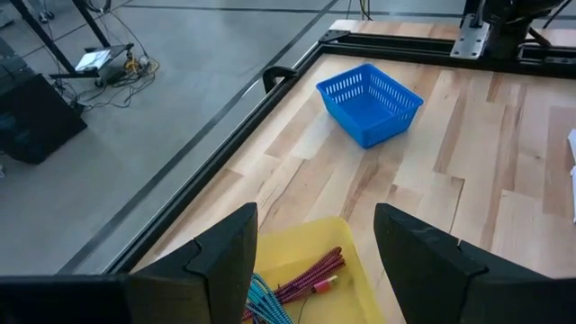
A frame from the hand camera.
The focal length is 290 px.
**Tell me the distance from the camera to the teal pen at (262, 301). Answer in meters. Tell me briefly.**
Somewhere near 0.318 m.

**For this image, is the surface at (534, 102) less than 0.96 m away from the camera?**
Yes

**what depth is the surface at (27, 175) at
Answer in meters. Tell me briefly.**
Close to 2.055 m.

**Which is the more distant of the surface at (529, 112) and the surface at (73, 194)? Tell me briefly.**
Farther: the surface at (73, 194)

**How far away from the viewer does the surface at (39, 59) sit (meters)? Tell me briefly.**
Roughly 3.329 m from the viewpoint.

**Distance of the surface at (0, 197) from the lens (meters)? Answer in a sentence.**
It's roughly 1.939 m from the lens.

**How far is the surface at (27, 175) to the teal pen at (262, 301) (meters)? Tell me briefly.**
About 2.535 m apart.

